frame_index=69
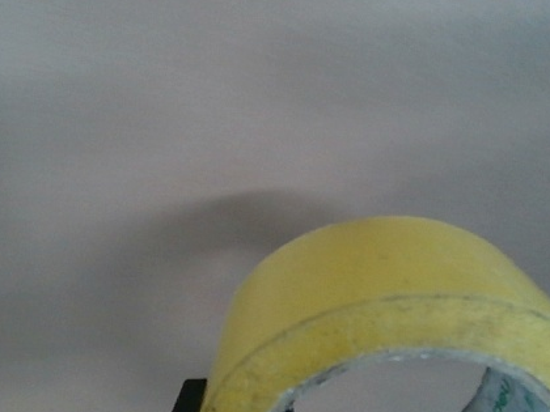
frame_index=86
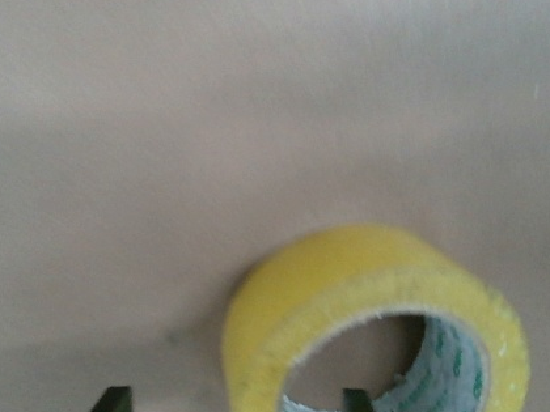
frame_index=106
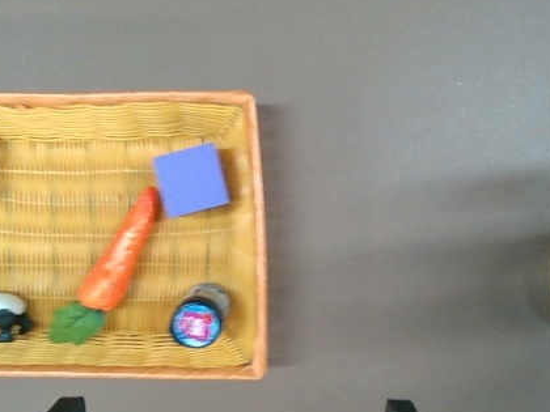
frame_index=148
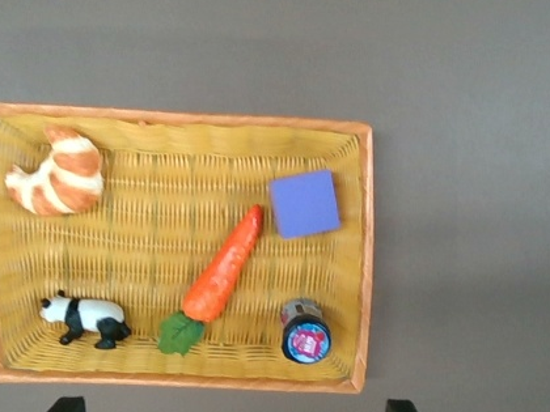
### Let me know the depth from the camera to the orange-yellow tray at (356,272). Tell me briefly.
About 52.8 centimetres.

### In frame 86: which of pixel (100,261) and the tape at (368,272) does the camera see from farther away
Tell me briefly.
pixel (100,261)

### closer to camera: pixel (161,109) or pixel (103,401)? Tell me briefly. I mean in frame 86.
pixel (103,401)

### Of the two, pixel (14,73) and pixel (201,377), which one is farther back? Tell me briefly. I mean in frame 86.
That would be pixel (201,377).

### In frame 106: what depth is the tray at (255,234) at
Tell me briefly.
It's 48.9 centimetres away.

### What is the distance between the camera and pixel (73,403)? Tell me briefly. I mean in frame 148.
Close to 13.8 centimetres.

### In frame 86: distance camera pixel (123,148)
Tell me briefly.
Approximately 18.2 centimetres.

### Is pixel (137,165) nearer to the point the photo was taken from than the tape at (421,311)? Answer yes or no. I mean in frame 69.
no

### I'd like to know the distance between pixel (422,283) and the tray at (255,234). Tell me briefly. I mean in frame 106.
It comes to 20.4 centimetres.

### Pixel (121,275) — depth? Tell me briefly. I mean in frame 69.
Close to 22.9 centimetres.

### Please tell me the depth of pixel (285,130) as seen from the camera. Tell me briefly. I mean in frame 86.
19.1 centimetres.

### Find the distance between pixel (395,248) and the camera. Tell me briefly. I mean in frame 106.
Depth: 56.0 centimetres.

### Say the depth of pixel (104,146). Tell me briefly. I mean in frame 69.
Depth: 21.2 centimetres.

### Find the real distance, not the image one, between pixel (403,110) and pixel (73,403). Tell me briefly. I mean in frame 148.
Roughly 51.4 centimetres in a straight line.

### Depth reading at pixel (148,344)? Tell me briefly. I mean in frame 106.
It's about 54.0 centimetres away.

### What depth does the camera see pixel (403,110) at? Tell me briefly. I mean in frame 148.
58.2 centimetres.

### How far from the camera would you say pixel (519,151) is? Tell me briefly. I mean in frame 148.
Depth: 59.2 centimetres.

